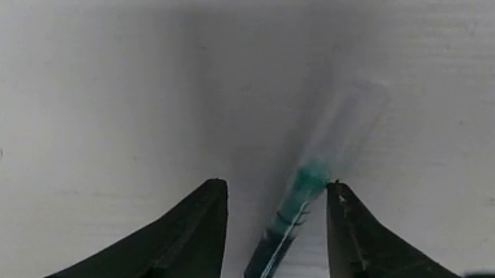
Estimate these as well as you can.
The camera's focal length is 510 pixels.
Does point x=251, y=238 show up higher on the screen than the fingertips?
no
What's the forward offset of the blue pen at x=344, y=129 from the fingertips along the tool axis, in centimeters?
1.0 cm
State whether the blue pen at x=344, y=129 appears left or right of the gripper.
right
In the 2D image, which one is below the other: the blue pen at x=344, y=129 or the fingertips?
the fingertips
